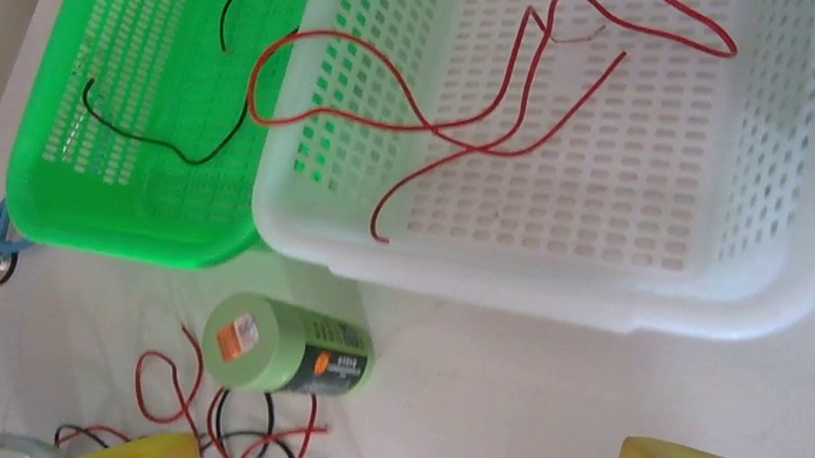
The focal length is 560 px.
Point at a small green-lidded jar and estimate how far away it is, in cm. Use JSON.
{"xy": [264, 345], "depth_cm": 27.5}
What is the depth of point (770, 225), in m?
0.231
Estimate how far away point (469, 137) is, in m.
0.368
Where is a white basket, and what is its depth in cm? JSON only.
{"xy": [684, 208], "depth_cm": 30.5}
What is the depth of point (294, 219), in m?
0.302
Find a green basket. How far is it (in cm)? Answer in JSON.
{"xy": [95, 190], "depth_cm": 45.9}
